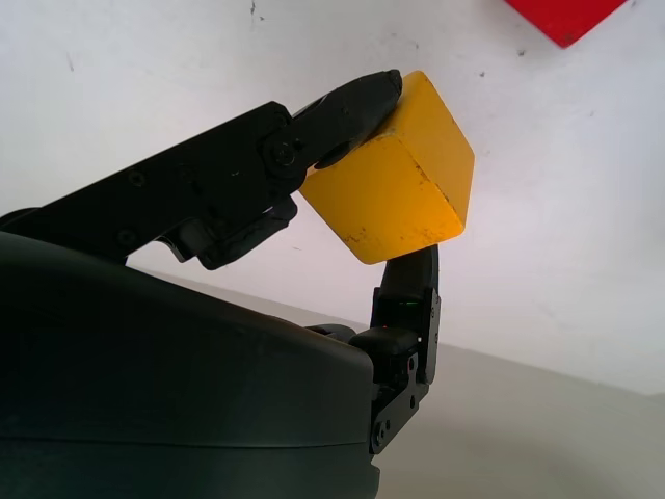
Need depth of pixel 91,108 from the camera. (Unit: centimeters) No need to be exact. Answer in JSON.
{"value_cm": 36}
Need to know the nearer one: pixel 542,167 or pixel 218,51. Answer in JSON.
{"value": "pixel 218,51"}
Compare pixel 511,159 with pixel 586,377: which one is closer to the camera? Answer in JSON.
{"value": "pixel 511,159"}
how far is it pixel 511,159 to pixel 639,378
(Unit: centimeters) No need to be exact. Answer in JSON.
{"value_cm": 63}
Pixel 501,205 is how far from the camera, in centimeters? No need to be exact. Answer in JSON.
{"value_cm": 39}
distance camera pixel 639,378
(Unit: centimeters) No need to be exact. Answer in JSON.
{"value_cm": 72}
